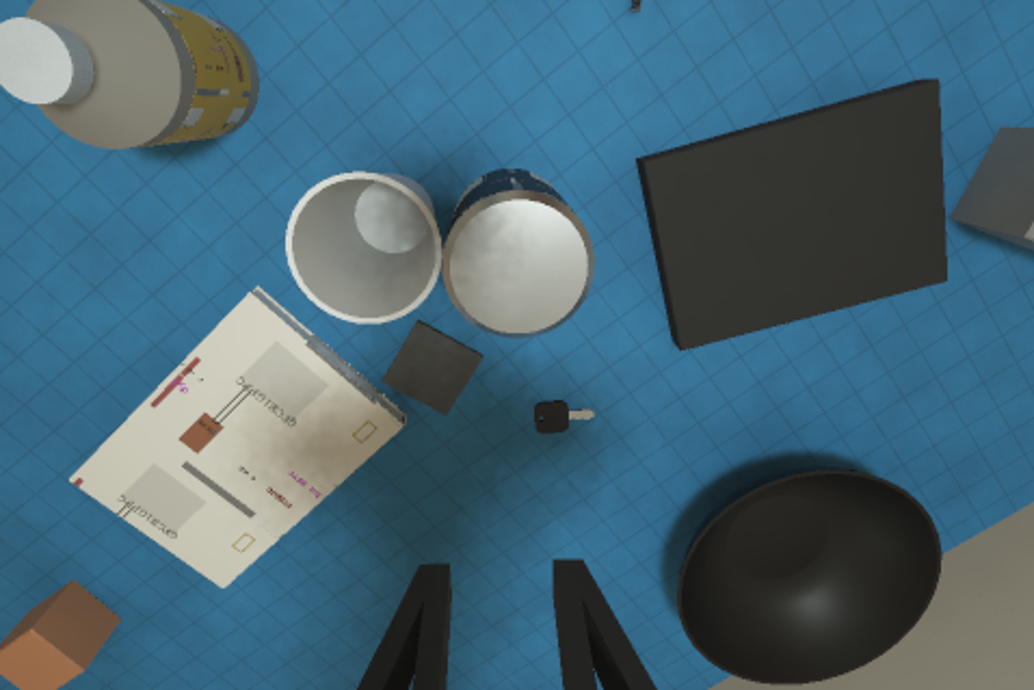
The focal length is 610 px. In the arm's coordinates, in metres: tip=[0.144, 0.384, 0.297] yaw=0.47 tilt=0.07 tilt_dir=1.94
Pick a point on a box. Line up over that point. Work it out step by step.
Box: pixel (799, 215)
Going straight down, the gripper lands at: (491, 266)
Offset right in the picture ≈ 0.192 m
Offset up in the picture ≈ 0.005 m
Picture right, in the arm's axes = (cos(yaw), sin(yaw)) = (cos(0.47), sin(0.47)) = (0.892, 0.453)
Picture up, in the arm's axes = (-sin(yaw), cos(yaw)) = (-0.453, 0.892)
Move = offset right × picture right + offset up × picture up = 0.192 × (0.892, 0.453) + 0.005 × (-0.453, 0.892) = (0.169, 0.091) m
Goal = tip + move = (0.144, 0.384) + (0.169, 0.091) = (0.313, 0.475) m
Length of the move = √(0.169² + 0.091²) = 0.192 m
Lined up already (within 0.02 m)? 0.192 ≥ 0.02, so no
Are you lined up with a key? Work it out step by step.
Key: pixel (557, 416)
Going straight down, the gripper lands at: (491, 266)
Offset right in the picture ≈ 0.046 m
Offset up in the picture ≈ -0.140 m
Picture right, in the arm's axes = (cos(yaw), sin(yaw)) = (cos(0.47), sin(0.47)) = (0.892, 0.453)
Picture up, in the arm's axes = (-sin(yaw), cos(yaw)) = (-0.453, 0.892)
Move = offset right × picture right + offset up × picture up = 0.046 × (0.892, 0.453) + (-0.140) × (-0.453, 0.892) = (0.104, -0.104) m
Goal = tip + move = (0.144, 0.384) + (0.104, -0.104) = (0.248, 0.280) m
Length of the move = √(0.104² + (-0.104)²) = 0.147 m
Lined up (within 0.02 m)? 0.147 ≥ 0.02, so no
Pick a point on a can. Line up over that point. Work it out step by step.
Can: pixel (515, 256)
Going straight down, the gripper lands at: (491, 266)
Offset right in the picture ≈ 0.012 m
Offset up in the picture ≈ 0.004 m
Picture right, in the arm's axes = (cos(yaw), sin(yaw)) = (cos(0.47), sin(0.47)) = (0.892, 0.453)
Picture up, in the arm's axes = (-sin(yaw), cos(yaw)) = (-0.453, 0.892)
Move = offset right × picture right + offset up × picture up = 0.012 × (0.892, 0.453) + 0.004 × (-0.453, 0.892) = (0.009, 0.009) m
Goal = tip + move = (0.144, 0.384) + (0.009, 0.009) = (0.153, 0.393) m
Length of the move = √(0.009² + 0.009²) = 0.013 m
Lined up already (within 0.02 m)? 0.013 < 0.02, so yes
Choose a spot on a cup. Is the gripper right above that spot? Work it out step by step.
Cup: pixel (364, 245)
Going straight down, the gripper lands at: (491, 266)
Offset right in the picture ≈ -0.079 m
Offset up in the picture ≈ -0.010 m, after correcting for the viewing angle (in raw pixels, the point is above the landing spot)
Picture right, in the arm's axes = (cos(yaw), sin(yaw)) = (cos(0.47), sin(0.47)) = (0.892, 0.453)
Picture up, in the arm's axes = (-sin(yaw), cos(yaw)) = (-0.453, 0.892)
Move = offset right × picture right + offset up × picture up = -0.079 × (0.892, 0.453) + (-0.010) × (-0.453, 0.892) = (-0.066, -0.045) m
Goal = tip + move = (0.144, 0.384) + (-0.066, -0.045) = (0.078, 0.339) m
Length of the move = √((-0.066)² + (-0.045)²) = 0.080 m
Lined up (within 0.02 m)? 0.080 ≥ 0.02, so no
